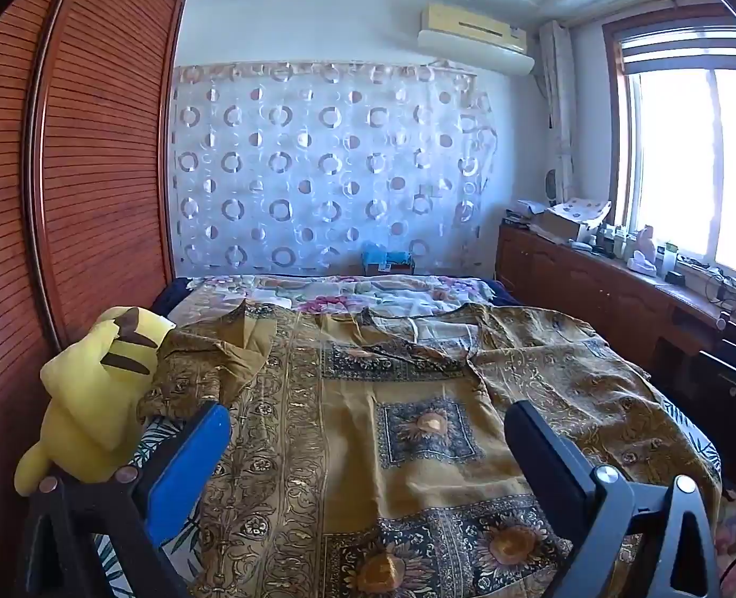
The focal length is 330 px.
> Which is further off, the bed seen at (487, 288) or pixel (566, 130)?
Pixel (566, 130) is further away.
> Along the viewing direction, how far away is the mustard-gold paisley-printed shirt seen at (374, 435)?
Its depth is about 0.3 m.
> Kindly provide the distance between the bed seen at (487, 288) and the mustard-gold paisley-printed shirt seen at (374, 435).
~1.4 m
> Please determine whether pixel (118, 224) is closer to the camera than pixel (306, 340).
no
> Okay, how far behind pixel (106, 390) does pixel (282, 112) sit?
Pixel (282, 112) is 1.4 m farther back.
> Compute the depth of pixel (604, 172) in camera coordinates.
About 1.6 m from the camera.
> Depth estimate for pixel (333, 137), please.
Roughly 1.9 m from the viewpoint.
